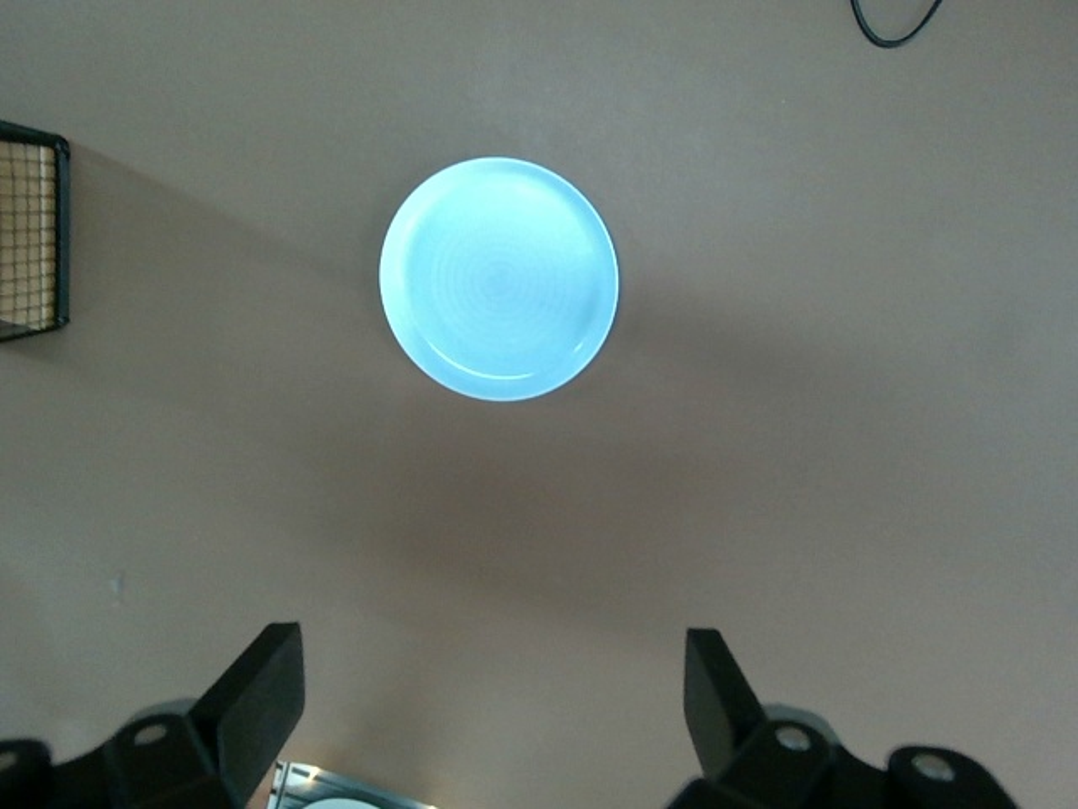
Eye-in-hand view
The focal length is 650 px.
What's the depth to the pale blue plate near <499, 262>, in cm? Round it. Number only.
51
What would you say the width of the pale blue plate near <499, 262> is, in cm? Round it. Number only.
18
